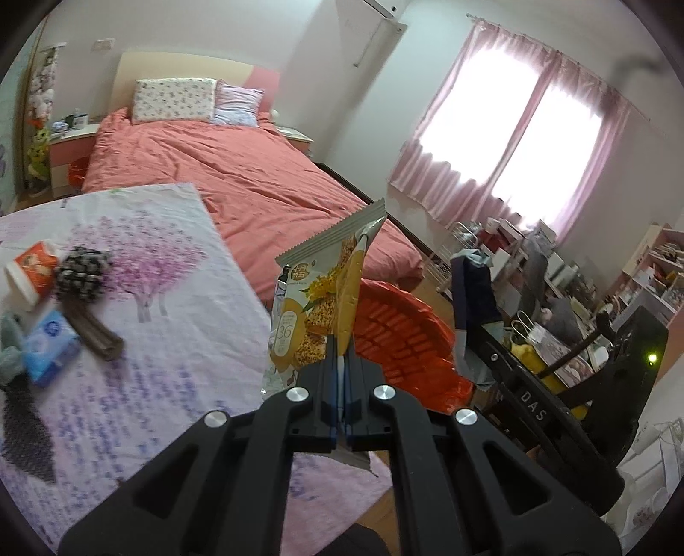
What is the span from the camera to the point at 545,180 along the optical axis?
1567 mm

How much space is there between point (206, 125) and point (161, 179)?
103.4 cm

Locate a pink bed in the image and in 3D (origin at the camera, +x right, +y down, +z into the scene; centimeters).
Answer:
(240,180), at (-47.1, -46.2, 108.8)

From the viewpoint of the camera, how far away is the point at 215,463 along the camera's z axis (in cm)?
4.7

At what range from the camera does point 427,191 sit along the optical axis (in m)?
2.35

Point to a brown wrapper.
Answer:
(92, 332)

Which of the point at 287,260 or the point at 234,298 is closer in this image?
the point at 287,260

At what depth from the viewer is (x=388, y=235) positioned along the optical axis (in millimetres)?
1256

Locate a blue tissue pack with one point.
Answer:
[49,347]

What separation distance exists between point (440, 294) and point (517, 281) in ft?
2.19

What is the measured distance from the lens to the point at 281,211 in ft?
3.35

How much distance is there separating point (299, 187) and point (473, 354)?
1.25 metres

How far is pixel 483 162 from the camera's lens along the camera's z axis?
6.297ft

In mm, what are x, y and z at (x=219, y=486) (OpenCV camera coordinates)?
(-30, 49, 43)

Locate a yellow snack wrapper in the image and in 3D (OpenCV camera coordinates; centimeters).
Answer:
[319,300], at (-1.1, 0.9, 12.7)

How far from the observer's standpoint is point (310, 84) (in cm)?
212.9

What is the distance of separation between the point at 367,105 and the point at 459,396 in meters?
3.14

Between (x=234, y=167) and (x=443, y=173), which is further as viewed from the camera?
(x=443, y=173)

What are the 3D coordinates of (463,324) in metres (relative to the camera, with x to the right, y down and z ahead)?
(0.094, 0.034, 0.187)

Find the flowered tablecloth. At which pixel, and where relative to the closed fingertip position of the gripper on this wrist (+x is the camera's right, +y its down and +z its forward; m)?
[171, 342], offset (-0.170, 0.027, 0.086)

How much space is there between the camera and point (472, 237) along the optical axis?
182.7 cm

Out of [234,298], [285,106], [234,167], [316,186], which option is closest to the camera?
[234,298]

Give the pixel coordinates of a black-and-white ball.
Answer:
(81,274)
